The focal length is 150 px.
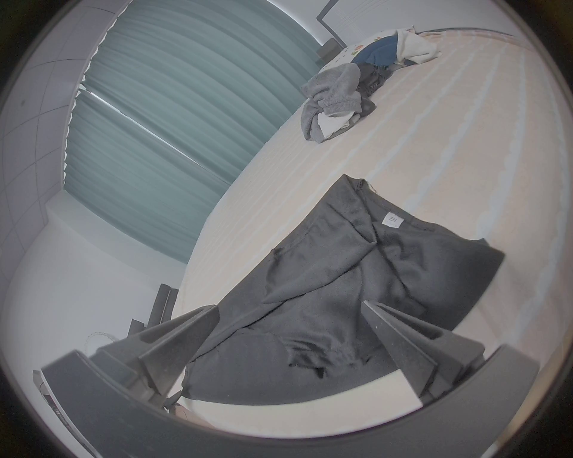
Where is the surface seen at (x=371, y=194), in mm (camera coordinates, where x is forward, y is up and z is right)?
(180, 45, 109)

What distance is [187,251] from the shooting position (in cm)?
212.5

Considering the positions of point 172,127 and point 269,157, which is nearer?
point 269,157

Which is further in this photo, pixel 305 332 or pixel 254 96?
pixel 254 96

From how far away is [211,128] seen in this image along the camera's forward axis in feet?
4.05

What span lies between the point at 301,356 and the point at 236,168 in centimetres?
169.9

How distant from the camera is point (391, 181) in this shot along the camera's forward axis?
0.17 meters

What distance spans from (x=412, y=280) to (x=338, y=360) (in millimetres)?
92

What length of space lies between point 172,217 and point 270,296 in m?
2.14

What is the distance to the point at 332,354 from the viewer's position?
4.42 inches

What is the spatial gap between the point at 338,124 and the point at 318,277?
0.33m

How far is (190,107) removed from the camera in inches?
41.80

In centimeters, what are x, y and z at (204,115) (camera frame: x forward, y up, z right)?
(113.9, 106.9, -76.6)

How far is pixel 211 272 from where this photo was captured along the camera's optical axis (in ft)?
1.66

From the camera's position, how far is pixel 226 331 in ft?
0.79

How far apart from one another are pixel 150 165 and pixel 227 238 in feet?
5.41

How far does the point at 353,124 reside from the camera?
297mm

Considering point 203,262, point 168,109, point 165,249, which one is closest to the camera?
point 203,262

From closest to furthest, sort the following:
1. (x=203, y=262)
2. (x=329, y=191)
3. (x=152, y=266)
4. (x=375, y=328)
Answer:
(x=375, y=328) < (x=329, y=191) < (x=203, y=262) < (x=152, y=266)

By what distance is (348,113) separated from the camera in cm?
27.3

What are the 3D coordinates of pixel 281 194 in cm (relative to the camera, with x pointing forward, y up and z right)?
(38.4, 8.7, -1.1)

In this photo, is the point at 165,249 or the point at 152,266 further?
the point at 165,249

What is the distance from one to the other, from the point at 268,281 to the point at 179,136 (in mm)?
1739
